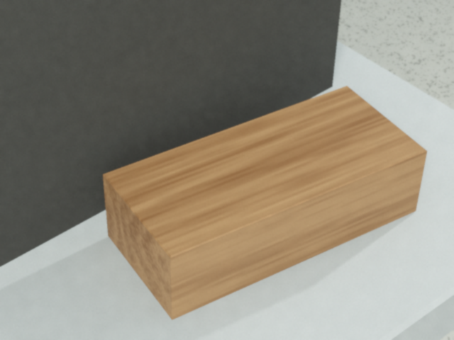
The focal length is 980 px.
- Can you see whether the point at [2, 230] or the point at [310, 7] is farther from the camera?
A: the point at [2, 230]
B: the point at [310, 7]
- B
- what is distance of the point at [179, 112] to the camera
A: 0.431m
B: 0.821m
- A
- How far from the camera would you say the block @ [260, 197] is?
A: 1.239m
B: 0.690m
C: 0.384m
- C
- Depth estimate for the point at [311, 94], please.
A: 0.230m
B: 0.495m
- B
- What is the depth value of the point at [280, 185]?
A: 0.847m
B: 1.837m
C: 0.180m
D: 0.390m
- D
